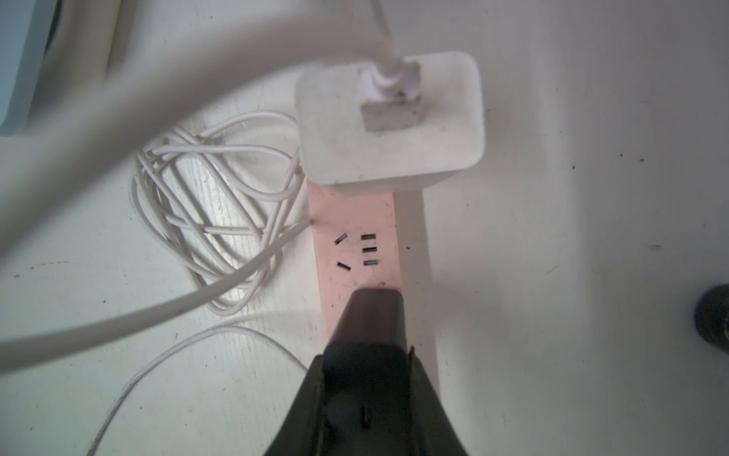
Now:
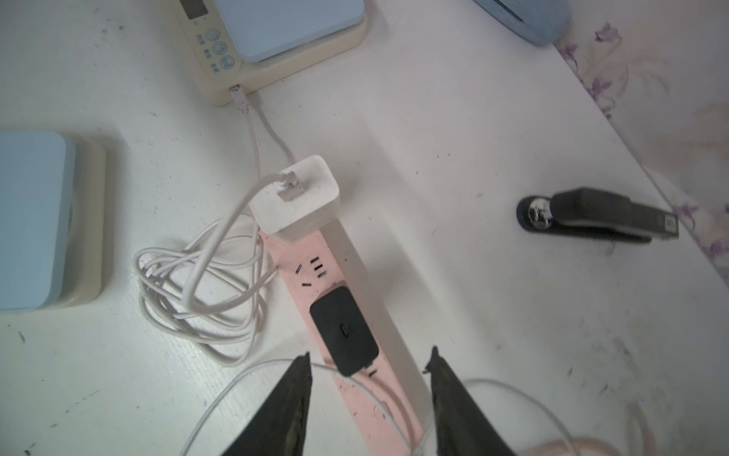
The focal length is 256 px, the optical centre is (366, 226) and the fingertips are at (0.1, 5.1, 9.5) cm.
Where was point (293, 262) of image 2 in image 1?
[336, 226]
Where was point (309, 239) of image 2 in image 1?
[371, 201]
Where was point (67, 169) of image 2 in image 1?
out of view
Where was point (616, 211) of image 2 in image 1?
out of view
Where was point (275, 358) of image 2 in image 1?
[272, 338]
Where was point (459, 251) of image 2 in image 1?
[579, 315]
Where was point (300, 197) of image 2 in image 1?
[400, 135]
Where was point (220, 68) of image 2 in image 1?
out of view
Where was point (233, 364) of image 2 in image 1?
[220, 310]
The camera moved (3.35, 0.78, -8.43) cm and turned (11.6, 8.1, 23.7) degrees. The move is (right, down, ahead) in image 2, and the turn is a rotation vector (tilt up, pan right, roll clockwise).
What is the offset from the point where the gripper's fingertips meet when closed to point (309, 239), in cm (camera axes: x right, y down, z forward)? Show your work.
Match in image 1: (371, 201)
Lens distortion: small
With the camera's turn undone = (371, 201) rotated by (-11.6, -8.1, -23.7) degrees = (336, 259)
Shift in x = 336 - 309 = 27 px
Pixels from centre = 336 - 366 = -30 px
Depth = (focal length * move right - pixels from centre * move ahead) / shift = (256 * 3.35 - (-30) * (-8.43)) / 27 = (857.6 - 252.9) / 27 = 604.7 / 27 = 22.4 cm
Right of the camera: about -5.1 cm
Down from the camera: about 1.0 cm
From the fingertips = (right, down, depth) - fingertips = (-5.1, 1.0, 22.4) - (0.1, 5.1, 9.5) = (-5.2, -4.1, 12.9) cm
Between the fingers? no
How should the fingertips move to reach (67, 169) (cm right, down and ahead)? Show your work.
Match in image 1: out of view, so can't triangulate
Depth: about 19.5 cm
Right of the camera: about -22.9 cm
Down from the camera: about -4.0 cm
From the fingertips = (right, down, depth) - fingertips = (-22.9, -4.0, 19.5) - (0.1, 5.1, 9.5) = (-23.0, -9.1, 10.0) cm
Between the fingers? no
